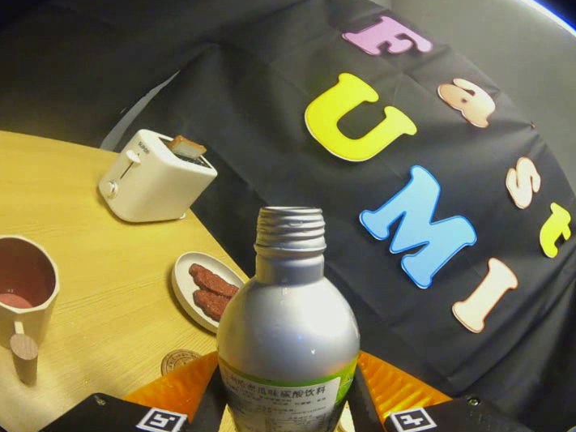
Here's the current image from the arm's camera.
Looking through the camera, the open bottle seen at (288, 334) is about 0.083 m away.
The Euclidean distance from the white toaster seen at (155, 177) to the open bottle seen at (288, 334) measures 0.430 m.
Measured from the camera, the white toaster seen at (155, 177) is 0.422 m away.
